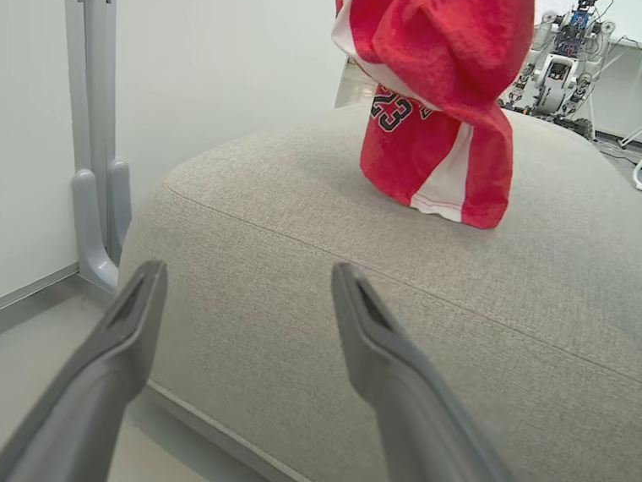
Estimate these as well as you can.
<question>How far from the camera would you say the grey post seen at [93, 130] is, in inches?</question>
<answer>It's 22.7 inches away.</answer>
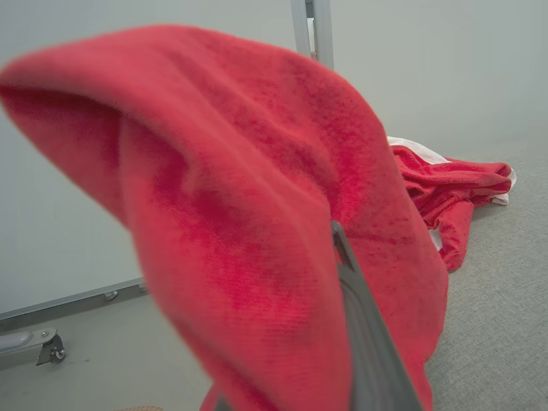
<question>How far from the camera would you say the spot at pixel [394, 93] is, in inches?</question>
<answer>It's 28.1 inches away.</answer>
